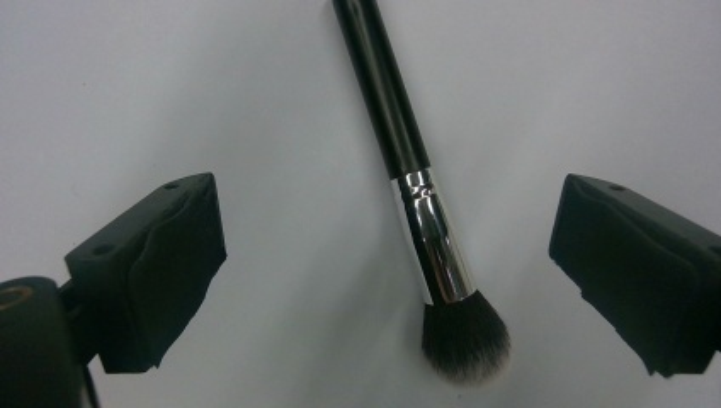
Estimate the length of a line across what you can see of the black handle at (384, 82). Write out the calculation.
Actual span ≈ 1.5 cm
Endpoints: (362, 90), (401, 77)
Span in pixels = √((401 − 362)² + (90 − 77)²) = 41 px
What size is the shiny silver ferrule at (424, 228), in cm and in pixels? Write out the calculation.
Actual span ≈ 5.2 cm
Endpoints: (404, 175), (452, 302)
Span in pixels = √((452 − 404)² + (302 − 175)²) = 136 px
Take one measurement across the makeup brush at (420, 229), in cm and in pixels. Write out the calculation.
Actual span ≈ 14.3 cm
Endpoints: (344, 37), (481, 381)
Span in pixels = √((481 − 344)² + (381 − 37)²) = 370 px
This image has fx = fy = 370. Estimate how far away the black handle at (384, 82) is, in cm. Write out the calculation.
Distance = focal length × actual span / span in pixels = 370 × 1.5 / 41 = 13.5 cm
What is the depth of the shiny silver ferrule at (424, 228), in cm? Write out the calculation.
Distance = focal length × actual span / span in pixels = 370 × 5.2 / 136 = 14.1 cm
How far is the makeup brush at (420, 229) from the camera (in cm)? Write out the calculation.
Distance = focal length × actual span / span in pixels = 370 × 14.3 / 370 = 14.3 cm
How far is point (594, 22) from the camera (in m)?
0.150
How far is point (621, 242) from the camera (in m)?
0.072
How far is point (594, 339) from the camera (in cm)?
15.6
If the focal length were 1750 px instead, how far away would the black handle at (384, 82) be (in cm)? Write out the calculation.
Distance = focal length × actual span / span in pixels = 1750 × 1.5 / 41 = 64.0 cm
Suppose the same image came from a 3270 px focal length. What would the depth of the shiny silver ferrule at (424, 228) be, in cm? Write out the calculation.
Distance = focal length × actual span / span in pixels = 3270 × 5.2 / 136 = 125.0 cm
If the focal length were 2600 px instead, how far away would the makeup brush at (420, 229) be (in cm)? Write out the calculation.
Distance = focal length × actual span / span in pixels = 2600 × 14.3 / 370 = 100.5 cm
